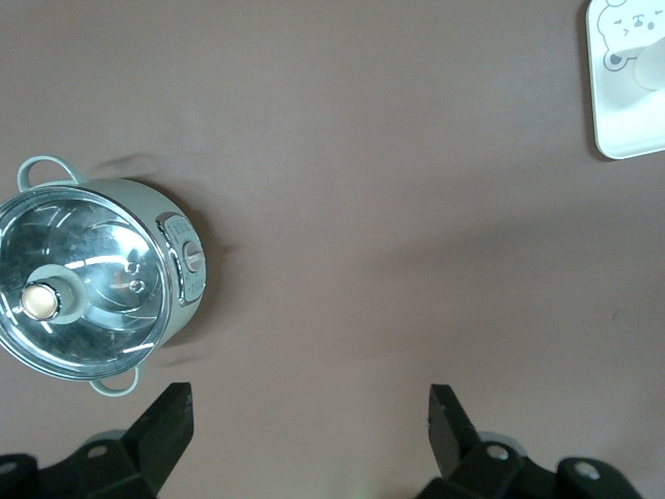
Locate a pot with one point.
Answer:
<99, 281>
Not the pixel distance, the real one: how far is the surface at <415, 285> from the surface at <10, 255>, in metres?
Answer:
0.525 metres
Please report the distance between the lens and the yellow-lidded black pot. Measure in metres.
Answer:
I can't answer that: there isn't a yellow-lidded black pot in the photo.
